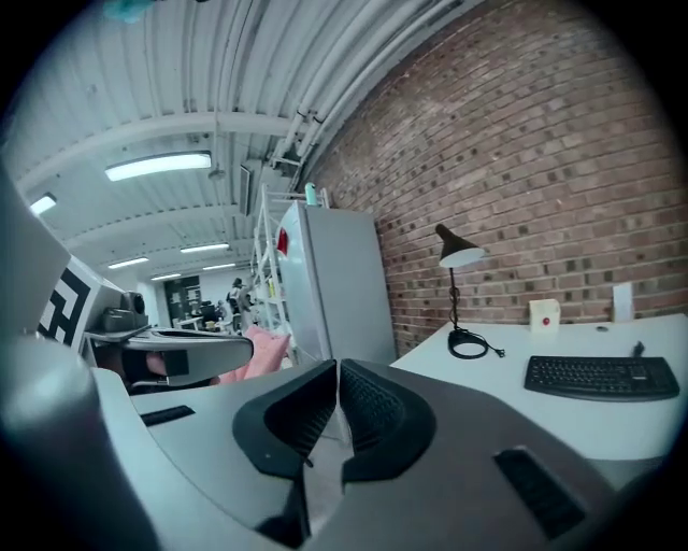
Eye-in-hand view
Query: How far away from the viewer does the surface at <254, 157> sit in metres? Digits only.
Result: 1.64
Query: How far away from the viewer does the surface at <208, 296> sit in metres? Digits only.
Result: 3.61
Query: How far away from the viewer does the surface at <227, 255> sit in metres? Digits only.
Result: 3.62
Query: How far away from the viewer does the surface at <251, 151> sit in metres? Digits only.
Result: 1.52
